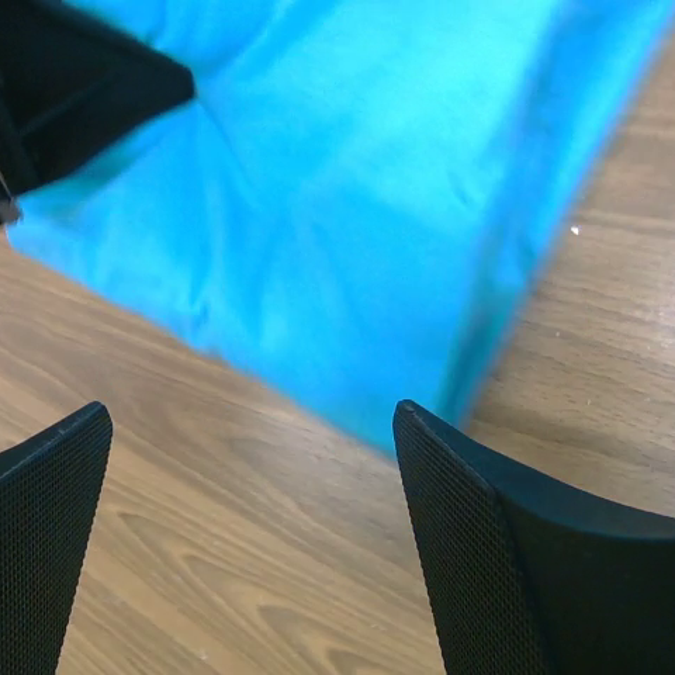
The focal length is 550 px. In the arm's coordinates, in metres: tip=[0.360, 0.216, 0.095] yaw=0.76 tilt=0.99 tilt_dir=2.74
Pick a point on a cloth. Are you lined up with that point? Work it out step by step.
Cloth: at (338, 224)
Where the gripper would land, going straight down: (353, 391)
Gap right in the picture ≈ -0.002 m
Gap up in the picture ≈ 0.063 m
Picture right, in the arm's axes = (cos(yaw), sin(yaw)) = (cos(0.76), sin(0.76)) = (0.725, 0.689)
Picture up, in the arm's axes = (-sin(yaw), cos(yaw)) = (-0.689, 0.725)
Move = gap right × picture right + gap up × picture up = -0.002 × (0.725, 0.689) + 0.063 × (-0.689, 0.725) = (-0.045, 0.044) m
New position = tip + move = (0.360, 0.216) + (-0.045, 0.044) = (0.315, 0.260) m
Distance to move = √((-0.045)² + 0.044²) = 0.063 m
Lined up (within 0.02 m)? 0.063 ≥ 0.02, so no
